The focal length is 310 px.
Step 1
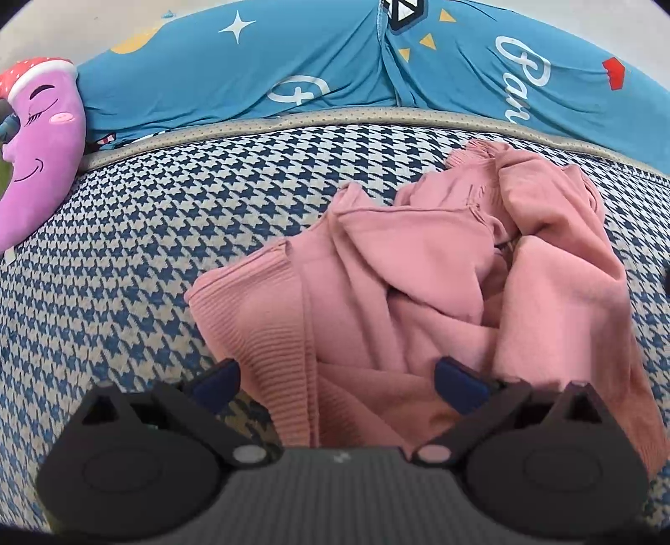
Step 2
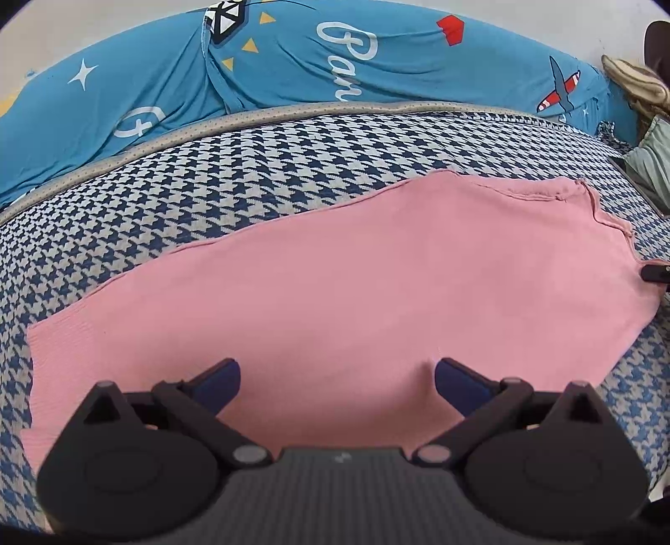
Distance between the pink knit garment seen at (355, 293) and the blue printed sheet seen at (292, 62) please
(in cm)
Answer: 31.5
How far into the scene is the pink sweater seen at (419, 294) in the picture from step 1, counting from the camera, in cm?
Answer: 14.3
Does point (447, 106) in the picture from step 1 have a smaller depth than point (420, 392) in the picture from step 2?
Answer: No
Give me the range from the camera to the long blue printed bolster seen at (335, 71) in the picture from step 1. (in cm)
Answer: 29.4
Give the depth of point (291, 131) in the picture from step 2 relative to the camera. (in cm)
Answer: 30.8
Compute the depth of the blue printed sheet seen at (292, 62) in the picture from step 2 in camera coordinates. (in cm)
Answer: 30.9
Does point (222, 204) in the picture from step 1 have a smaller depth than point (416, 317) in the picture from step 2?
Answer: No
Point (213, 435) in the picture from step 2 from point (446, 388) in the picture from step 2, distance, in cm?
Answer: 9.4
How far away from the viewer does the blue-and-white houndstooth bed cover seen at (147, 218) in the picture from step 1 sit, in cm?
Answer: 24.1
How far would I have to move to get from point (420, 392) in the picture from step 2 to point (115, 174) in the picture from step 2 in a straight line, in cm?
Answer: 37.0
